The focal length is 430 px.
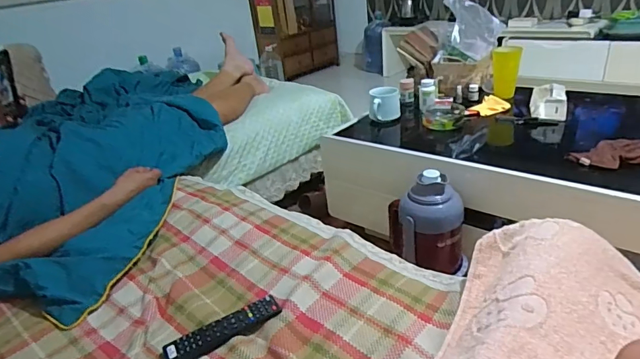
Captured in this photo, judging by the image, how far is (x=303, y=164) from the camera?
5.373 feet

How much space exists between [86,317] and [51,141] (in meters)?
0.54

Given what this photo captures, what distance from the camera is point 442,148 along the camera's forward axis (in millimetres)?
1689

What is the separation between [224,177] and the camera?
4.561 feet

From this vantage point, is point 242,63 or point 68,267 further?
point 242,63

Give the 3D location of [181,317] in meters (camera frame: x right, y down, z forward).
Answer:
(-0.218, 0.218, 0.678)

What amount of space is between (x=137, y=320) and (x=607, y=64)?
8.454 ft

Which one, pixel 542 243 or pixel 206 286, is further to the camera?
pixel 206 286

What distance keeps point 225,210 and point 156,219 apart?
0.14 m

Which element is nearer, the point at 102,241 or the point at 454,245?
the point at 102,241

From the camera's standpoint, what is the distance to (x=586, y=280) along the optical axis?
20.24 inches

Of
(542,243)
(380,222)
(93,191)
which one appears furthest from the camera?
(380,222)

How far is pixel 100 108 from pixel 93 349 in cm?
114.8

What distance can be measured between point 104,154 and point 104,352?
576 millimetres

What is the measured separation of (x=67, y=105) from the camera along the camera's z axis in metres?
1.50

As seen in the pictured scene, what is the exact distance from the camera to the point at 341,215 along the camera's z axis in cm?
147.8

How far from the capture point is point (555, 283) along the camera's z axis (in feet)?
1.64

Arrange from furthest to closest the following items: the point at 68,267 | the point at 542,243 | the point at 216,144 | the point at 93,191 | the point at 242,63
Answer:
1. the point at 242,63
2. the point at 216,144
3. the point at 93,191
4. the point at 68,267
5. the point at 542,243

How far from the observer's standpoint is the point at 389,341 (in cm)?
58.7

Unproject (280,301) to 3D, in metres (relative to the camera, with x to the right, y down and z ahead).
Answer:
(-0.061, 0.189, 0.662)

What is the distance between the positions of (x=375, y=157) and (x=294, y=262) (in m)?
0.75

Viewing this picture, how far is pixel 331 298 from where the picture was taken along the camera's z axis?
66.2 centimetres

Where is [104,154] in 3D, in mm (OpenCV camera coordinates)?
(-533, -61, 1070)
